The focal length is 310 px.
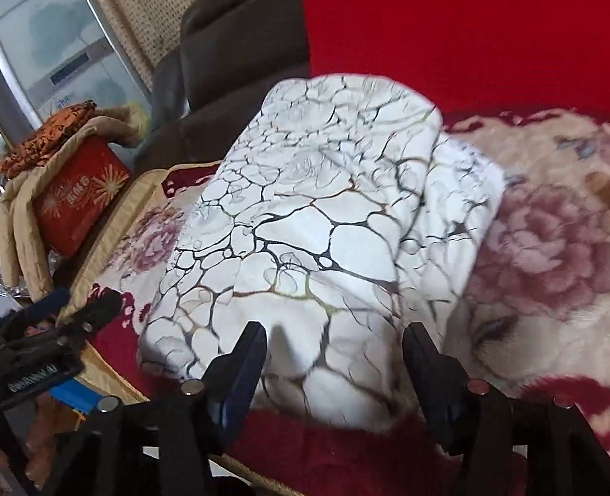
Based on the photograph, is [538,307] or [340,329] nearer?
[340,329]

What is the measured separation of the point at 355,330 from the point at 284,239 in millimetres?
75

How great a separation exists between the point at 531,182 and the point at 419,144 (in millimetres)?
123

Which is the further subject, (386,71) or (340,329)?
(386,71)

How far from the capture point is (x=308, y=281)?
0.149 metres

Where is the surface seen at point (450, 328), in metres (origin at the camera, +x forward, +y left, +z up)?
(0.183, -0.096, -0.055)

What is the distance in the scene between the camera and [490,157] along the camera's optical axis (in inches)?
10.53

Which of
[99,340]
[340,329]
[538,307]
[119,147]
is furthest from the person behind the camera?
[119,147]

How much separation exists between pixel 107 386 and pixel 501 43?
90.7 centimetres

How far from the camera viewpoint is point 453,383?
77 millimetres

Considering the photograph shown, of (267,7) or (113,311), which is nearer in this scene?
(113,311)

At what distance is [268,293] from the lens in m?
0.150

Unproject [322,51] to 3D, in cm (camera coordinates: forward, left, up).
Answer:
(47.6, -2.5, 36.0)

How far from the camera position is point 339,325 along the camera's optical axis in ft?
0.398

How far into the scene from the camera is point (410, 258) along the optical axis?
160mm

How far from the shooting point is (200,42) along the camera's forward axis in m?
0.670

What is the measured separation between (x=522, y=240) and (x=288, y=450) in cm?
23.4

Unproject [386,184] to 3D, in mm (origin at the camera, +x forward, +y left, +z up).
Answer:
(189, -52, 41)

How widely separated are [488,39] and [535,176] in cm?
29.5

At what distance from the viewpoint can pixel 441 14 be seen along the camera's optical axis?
0.357m

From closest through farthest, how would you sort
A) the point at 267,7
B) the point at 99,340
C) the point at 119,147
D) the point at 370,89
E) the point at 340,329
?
1. the point at 340,329
2. the point at 370,89
3. the point at 99,340
4. the point at 267,7
5. the point at 119,147

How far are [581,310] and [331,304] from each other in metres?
0.160

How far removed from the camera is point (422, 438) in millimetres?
146
